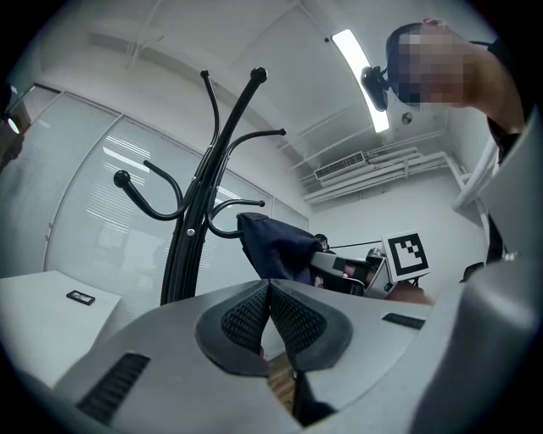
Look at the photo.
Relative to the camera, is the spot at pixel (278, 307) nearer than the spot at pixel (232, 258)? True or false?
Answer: true
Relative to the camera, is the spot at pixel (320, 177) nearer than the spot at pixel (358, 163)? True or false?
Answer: false
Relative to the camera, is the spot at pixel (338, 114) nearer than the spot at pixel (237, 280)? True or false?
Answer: false
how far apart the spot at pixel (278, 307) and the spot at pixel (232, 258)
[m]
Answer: 1.29 m
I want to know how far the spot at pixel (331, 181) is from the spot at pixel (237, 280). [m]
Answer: 2.06 m
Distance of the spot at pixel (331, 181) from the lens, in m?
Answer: 2.05 m
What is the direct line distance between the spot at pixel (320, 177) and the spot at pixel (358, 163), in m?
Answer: 0.66 m
